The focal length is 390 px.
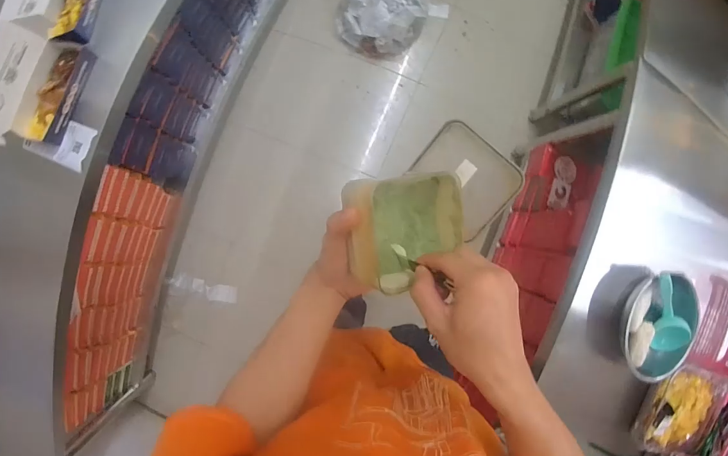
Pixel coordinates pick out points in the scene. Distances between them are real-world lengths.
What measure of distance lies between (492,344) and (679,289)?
0.58m

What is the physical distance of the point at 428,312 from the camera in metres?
0.30

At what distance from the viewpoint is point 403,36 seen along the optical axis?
1.33m

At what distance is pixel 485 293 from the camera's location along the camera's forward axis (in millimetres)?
265

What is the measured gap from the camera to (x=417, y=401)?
38.1cm

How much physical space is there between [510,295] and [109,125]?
66.5 cm

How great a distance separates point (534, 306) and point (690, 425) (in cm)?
51.5

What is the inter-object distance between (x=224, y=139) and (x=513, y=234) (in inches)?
40.75

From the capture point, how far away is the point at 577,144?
45.22 inches

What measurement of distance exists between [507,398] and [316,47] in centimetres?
138.4

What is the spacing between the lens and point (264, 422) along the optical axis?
35.3 centimetres

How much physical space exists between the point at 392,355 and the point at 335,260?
0.705ft

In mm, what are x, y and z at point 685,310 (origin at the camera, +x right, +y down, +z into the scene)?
(621, 140, 561)

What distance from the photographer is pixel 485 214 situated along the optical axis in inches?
15.32

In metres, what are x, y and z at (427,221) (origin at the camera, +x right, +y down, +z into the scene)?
(0.063, -0.007, 0.389)

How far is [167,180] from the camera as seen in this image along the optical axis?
3.573 ft

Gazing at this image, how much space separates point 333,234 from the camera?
13.87 inches

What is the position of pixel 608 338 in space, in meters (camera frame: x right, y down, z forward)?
(0.473, 0.204, 0.633)
